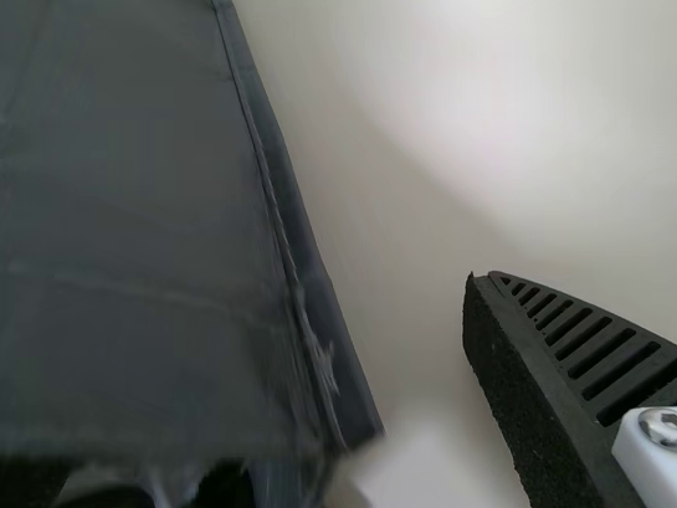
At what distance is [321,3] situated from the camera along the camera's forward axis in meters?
0.208

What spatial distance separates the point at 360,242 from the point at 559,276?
2.39 inches

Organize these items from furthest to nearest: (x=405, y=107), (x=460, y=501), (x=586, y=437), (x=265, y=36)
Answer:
(x=265, y=36), (x=405, y=107), (x=460, y=501), (x=586, y=437)

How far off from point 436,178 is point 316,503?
100 mm

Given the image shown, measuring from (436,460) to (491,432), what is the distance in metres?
0.016

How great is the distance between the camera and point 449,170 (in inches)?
6.04

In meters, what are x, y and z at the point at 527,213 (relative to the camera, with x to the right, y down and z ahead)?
(0.053, -0.012, 0.138)

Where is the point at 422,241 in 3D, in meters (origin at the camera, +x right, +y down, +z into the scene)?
(0.026, -0.004, 0.150)

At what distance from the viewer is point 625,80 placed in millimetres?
137

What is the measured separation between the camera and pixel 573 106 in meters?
0.142

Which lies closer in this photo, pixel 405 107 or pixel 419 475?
pixel 419 475

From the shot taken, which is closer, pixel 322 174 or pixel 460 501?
pixel 460 501

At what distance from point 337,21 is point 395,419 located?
0.156m

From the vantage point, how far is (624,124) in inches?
5.24

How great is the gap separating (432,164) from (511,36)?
50 mm

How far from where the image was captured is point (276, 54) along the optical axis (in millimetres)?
210

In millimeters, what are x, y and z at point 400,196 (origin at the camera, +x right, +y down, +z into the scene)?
(20, -18, 159)

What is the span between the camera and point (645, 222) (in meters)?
0.123

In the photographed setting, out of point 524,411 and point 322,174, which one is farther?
point 322,174

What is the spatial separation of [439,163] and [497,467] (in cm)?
9.0

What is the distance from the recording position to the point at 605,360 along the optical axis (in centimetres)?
7.9

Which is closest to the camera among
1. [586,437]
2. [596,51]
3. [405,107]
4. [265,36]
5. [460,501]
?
[586,437]

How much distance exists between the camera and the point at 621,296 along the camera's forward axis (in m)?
0.120
